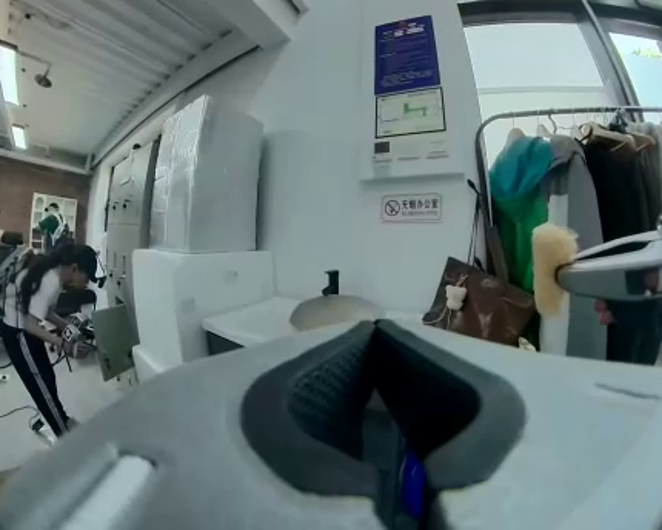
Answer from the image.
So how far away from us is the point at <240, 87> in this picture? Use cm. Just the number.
132.7
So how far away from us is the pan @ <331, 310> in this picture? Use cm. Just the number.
88.6
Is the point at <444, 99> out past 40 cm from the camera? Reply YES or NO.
YES
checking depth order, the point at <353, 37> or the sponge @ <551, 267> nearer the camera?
sponge @ <551, 267>
